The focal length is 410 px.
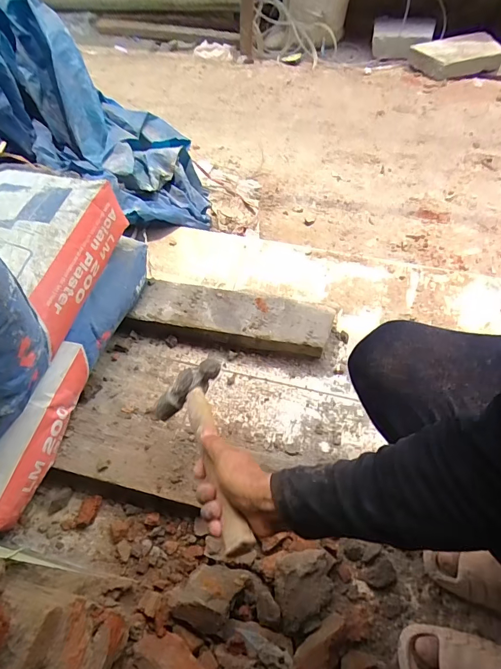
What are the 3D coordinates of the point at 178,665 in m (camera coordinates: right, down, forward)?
(-0.093, 0.426, 0.523)

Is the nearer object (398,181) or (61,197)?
(61,197)

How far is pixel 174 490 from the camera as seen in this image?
66.9 cm

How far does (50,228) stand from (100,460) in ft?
1.29

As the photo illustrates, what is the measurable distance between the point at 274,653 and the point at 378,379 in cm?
40.6

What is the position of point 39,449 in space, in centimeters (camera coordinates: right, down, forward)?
(-34.3, 18.8, 65.9)

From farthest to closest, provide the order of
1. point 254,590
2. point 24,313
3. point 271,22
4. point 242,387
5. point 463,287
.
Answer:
1. point 271,22
2. point 463,287
3. point 242,387
4. point 254,590
5. point 24,313

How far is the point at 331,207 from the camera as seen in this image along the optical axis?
53.79 inches

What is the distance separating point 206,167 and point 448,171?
90.0cm

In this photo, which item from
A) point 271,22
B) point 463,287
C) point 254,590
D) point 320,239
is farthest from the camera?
point 271,22

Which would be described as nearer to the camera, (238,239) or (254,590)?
(254,590)

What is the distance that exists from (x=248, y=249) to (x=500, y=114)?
1448 mm

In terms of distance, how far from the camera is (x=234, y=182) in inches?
56.37

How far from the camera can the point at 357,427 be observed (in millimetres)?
779

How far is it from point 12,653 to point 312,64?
7.037 ft

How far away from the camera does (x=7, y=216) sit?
25.78 inches

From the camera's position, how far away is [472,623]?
0.60 metres

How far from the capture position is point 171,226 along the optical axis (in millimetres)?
1076

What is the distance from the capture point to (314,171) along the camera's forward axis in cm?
146.9

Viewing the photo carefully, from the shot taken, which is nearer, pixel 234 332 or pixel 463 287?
pixel 234 332

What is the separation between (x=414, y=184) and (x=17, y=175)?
1.28 metres

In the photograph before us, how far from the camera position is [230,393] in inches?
32.64

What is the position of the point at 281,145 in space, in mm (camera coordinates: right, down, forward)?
(117, -710, 1523)
